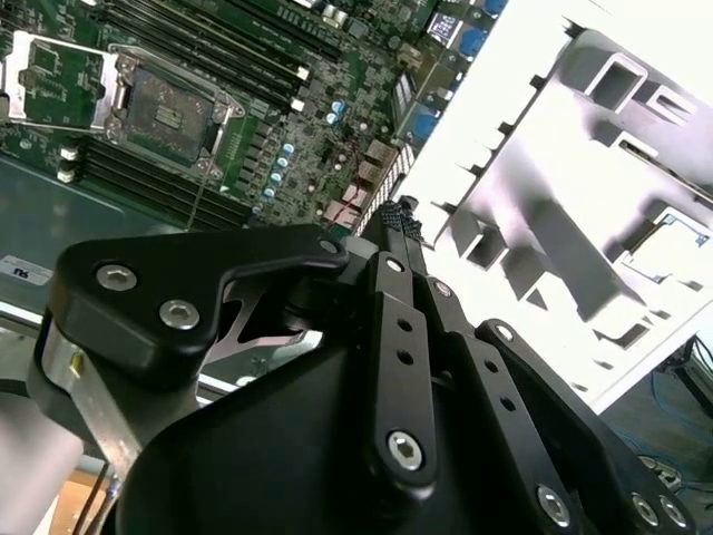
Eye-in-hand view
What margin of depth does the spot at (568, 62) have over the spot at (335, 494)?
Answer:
My estimate is 257 millimetres.
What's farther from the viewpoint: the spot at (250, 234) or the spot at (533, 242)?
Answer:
I think the spot at (533, 242).
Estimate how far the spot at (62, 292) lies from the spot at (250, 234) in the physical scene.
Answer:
Close to 41 millimetres.
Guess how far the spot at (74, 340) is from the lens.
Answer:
I'd say 73 millimetres.
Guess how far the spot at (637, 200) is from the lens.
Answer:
372 millimetres.
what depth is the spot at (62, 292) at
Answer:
Roughly 70 millimetres from the viewpoint.
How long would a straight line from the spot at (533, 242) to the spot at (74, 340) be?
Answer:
approx 387 millimetres
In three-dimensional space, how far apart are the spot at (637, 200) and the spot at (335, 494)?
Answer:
That's roughly 404 millimetres.
